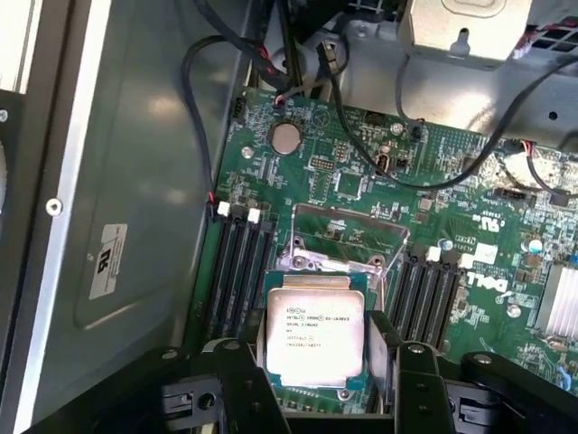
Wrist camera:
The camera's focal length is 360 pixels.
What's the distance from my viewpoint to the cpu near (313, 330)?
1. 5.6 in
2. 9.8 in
1.
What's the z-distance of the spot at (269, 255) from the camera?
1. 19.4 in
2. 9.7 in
2.
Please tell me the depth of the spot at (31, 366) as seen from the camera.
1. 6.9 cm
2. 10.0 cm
2.
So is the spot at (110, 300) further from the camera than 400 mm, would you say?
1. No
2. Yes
1.
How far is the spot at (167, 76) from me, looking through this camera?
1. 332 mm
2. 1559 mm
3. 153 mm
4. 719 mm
3.
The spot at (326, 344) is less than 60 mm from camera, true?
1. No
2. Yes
1.
